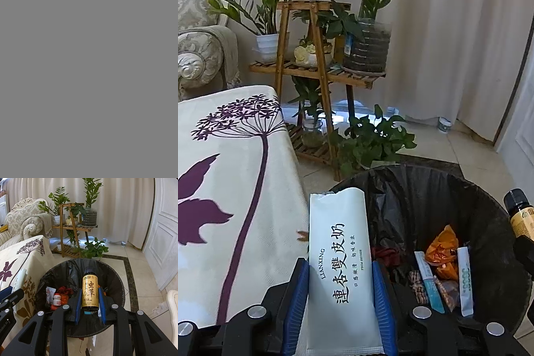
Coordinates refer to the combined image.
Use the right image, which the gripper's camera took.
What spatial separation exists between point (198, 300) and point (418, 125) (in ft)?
5.59

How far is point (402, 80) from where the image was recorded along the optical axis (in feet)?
4.85

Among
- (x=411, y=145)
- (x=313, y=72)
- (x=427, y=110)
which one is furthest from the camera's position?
(x=427, y=110)

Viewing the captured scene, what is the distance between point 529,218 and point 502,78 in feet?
5.15

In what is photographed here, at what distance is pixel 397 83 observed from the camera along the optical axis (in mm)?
1496

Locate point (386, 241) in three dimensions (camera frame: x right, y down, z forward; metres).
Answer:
(0.040, 0.082, 0.310)

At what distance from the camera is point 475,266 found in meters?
0.31

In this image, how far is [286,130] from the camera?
0.832 feet

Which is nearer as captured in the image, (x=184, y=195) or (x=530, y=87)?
(x=184, y=195)

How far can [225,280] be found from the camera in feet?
0.39

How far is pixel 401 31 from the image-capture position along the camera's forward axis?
1.27 metres

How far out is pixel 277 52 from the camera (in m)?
0.84

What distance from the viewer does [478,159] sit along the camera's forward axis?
1.45 metres

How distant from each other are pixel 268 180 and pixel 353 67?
0.78 m

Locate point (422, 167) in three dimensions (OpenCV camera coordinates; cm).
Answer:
(9.5, -1.6, 34.2)

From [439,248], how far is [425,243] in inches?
1.39

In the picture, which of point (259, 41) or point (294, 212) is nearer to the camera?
point (294, 212)
